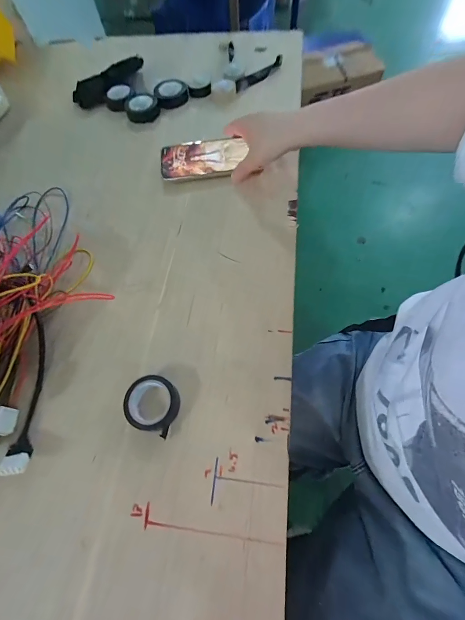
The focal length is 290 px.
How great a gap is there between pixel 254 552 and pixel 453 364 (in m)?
0.229

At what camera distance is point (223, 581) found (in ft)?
0.835

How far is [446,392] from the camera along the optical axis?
20.6cm

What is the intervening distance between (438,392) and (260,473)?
17.4 centimetres

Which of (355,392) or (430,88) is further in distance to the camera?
(355,392)

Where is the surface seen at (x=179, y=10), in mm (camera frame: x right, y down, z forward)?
(-197, -1122, 1100)

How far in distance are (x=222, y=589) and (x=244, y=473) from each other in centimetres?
8.9

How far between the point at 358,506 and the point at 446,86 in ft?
1.635

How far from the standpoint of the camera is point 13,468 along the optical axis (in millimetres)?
288

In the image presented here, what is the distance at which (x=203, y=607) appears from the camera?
249 millimetres

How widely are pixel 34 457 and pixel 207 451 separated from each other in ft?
0.595

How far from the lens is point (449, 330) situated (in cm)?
22.1

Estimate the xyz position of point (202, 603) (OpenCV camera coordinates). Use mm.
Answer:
(-25, 250, 250)

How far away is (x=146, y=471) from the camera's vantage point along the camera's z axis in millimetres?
297

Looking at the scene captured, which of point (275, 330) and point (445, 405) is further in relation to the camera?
point (275, 330)

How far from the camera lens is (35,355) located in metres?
0.345

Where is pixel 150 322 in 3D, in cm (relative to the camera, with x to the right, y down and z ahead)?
(-10.3, 1.5, 36.9)

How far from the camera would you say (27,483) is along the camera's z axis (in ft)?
0.982

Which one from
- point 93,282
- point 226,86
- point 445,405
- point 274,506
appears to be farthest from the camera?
point 226,86

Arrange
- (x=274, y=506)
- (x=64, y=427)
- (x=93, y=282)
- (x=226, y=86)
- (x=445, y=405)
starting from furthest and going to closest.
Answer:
(x=226, y=86)
(x=93, y=282)
(x=64, y=427)
(x=274, y=506)
(x=445, y=405)

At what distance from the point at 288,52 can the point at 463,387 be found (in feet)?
2.320

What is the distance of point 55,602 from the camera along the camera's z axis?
25.5 cm

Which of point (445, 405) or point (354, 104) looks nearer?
point (445, 405)
